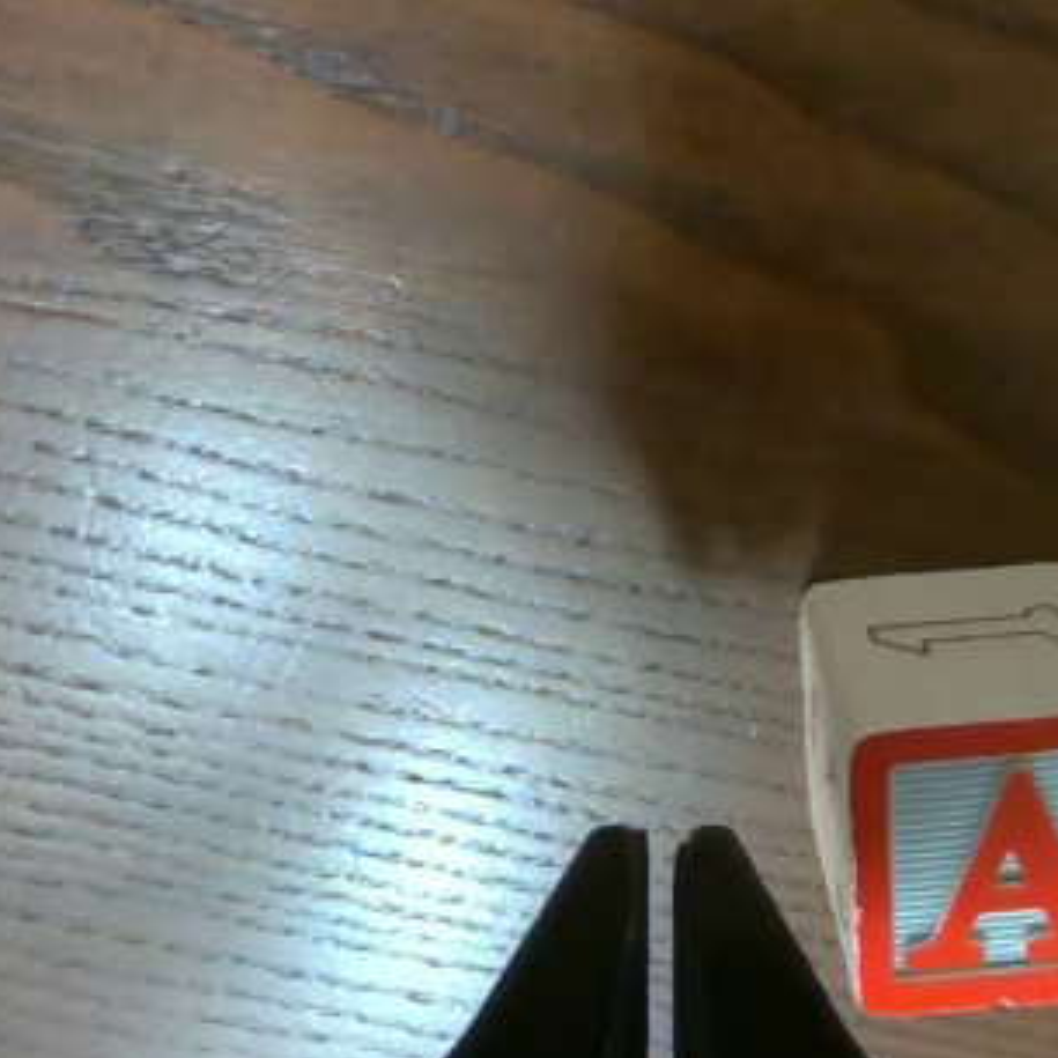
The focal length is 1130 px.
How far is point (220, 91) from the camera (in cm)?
10.3
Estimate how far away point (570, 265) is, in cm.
10.8
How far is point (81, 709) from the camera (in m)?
0.123
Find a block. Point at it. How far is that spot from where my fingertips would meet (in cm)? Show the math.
Where the fingertips would meet: at (643, 882), depth: about 9.5 cm
Block: at (1004, 723), depth: about 9.1 cm
Ahead = object depth - fingertip depth = 9.1 - 9.5 = -0.4 cm
Right of the fingertips: about 2.9 cm
Down from the fingertips: about -1.4 cm
Straight-line distance = sqrt(ahead^2 + right^2 + down^2) = sqrt((-0.4)^2 + 2.9^2 + (-1.4)^2) = 3.2 cm
